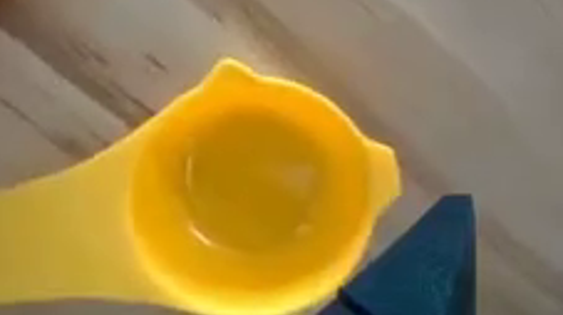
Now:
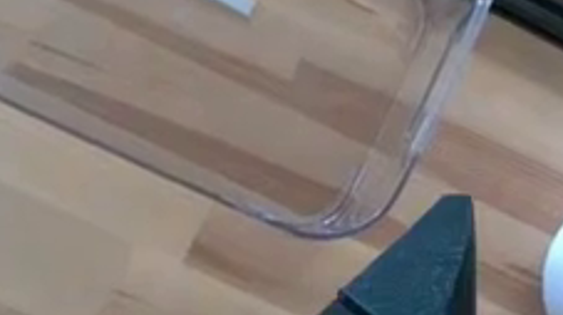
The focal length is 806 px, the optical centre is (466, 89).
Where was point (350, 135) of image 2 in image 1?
out of view
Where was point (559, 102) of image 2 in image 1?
out of view
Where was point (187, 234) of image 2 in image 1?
out of view
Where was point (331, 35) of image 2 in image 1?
out of view
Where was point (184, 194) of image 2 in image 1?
out of view
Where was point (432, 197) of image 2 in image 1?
out of view
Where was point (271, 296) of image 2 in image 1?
out of view
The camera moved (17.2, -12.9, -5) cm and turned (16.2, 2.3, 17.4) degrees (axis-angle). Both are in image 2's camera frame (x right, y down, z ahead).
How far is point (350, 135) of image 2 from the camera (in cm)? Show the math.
Same point in image 1: out of view, so can't triangulate
Depth by eye ≈ 40.6 cm
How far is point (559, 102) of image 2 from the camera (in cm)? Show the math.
Same point in image 1: out of view, so can't triangulate
Depth by eye ≈ 44.0 cm
